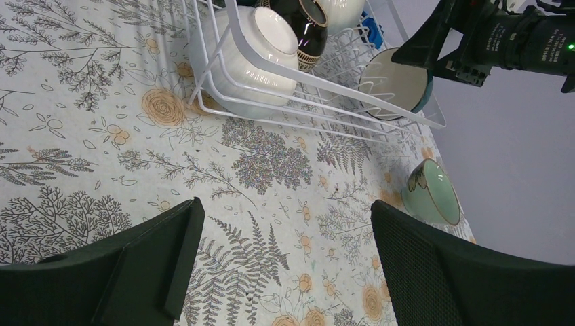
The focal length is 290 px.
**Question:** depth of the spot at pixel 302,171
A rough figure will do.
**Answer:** ~0.36 meters

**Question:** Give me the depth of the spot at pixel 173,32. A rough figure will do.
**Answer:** ~0.31 meters

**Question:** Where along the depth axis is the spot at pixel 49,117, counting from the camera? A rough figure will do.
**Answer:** ~0.20 meters

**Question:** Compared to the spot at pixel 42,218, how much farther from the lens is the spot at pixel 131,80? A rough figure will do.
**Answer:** ~0.08 meters

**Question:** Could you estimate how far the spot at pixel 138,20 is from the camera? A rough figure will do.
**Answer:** ~0.28 meters

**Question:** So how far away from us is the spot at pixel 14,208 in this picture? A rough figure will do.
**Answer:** ~0.17 meters

